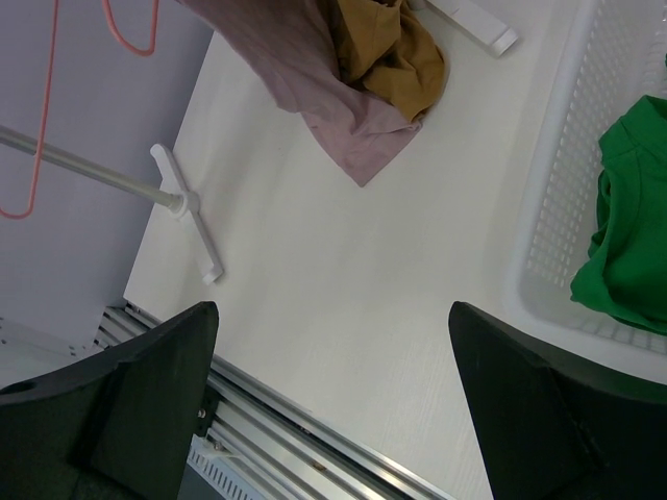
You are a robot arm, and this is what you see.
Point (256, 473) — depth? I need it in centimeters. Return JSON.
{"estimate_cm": 54.4}

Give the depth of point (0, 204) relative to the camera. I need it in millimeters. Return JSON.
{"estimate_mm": 676}

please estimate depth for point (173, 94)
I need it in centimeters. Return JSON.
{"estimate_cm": 86.6}

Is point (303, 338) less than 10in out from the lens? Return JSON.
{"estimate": false}

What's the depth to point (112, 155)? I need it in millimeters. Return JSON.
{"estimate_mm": 799}

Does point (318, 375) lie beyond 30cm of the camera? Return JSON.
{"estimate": true}

